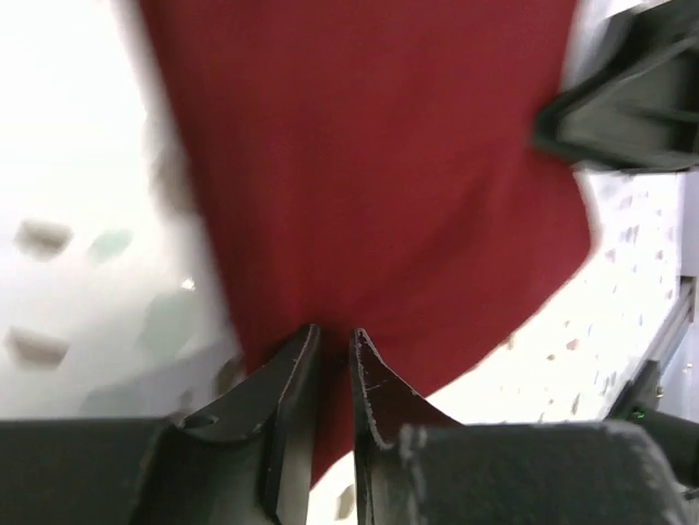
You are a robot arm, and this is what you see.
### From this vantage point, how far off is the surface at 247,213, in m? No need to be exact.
Around 0.14 m.

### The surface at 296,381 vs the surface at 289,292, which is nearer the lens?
Going with the surface at 296,381.

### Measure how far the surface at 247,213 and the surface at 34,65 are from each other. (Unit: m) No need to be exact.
That's roughly 0.06 m.

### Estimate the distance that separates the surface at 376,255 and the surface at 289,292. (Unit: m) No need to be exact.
I'd say 0.04 m.

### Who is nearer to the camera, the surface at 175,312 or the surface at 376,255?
The surface at 175,312 is in front.

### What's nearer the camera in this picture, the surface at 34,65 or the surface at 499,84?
the surface at 34,65

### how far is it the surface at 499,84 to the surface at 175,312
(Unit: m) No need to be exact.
0.19 m

